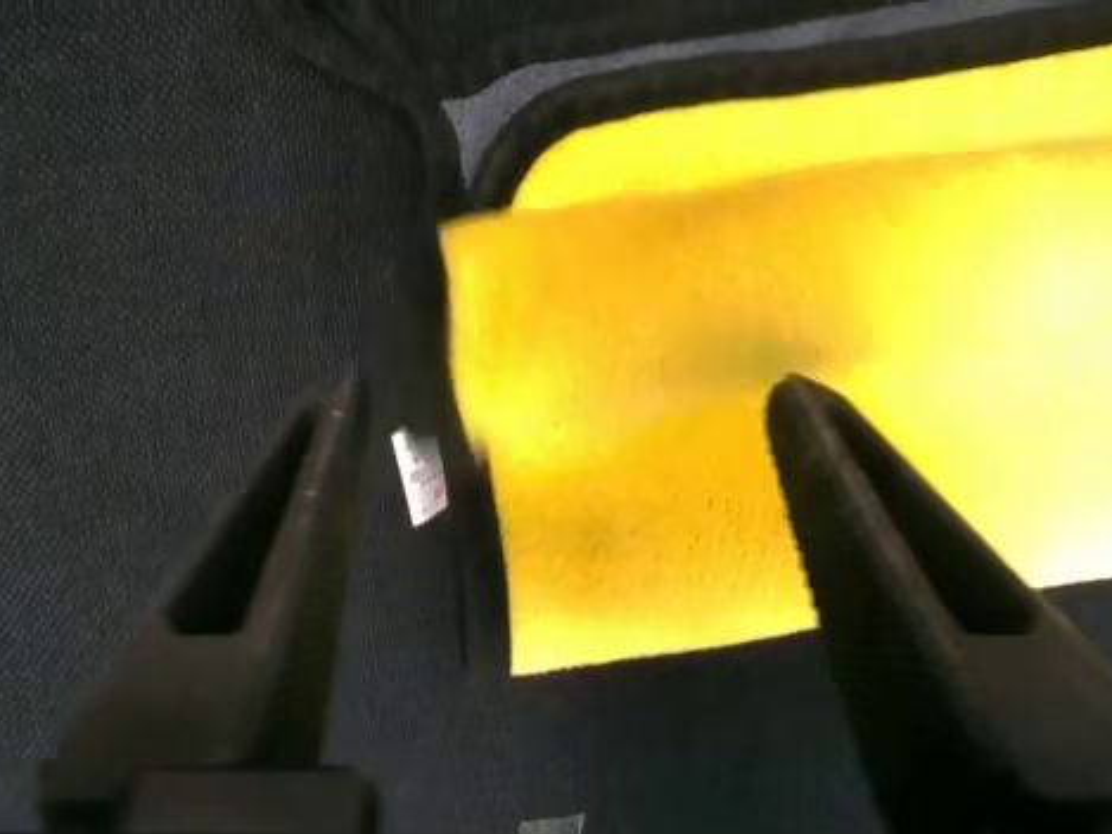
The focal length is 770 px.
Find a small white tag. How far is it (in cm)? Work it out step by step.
Location: (420, 475)
Edge pixels: (412, 434), (433, 517)
Size in the image = sqrt((433 - 412)**2 + (517 - 434)**2) = 86 px
Actual size ~ 2.1 cm
Distance = focal length * actual size / size in the image = 770 * 2.1 / 86 = 18.8 cm
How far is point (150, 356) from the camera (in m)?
0.175
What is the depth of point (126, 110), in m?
0.163
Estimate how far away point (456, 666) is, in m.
0.197
